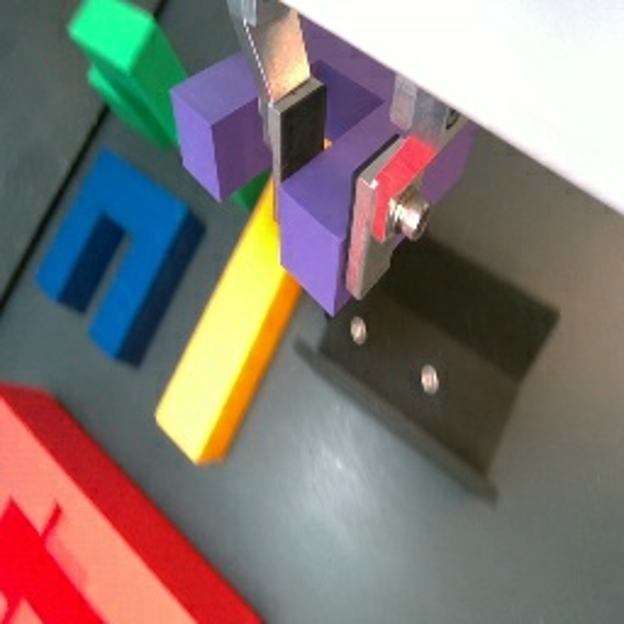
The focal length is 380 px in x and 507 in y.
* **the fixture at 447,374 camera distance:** 24 cm
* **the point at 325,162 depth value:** 15 cm
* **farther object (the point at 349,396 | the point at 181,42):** The point at 181,42
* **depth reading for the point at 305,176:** 15 cm
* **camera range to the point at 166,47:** 24 cm
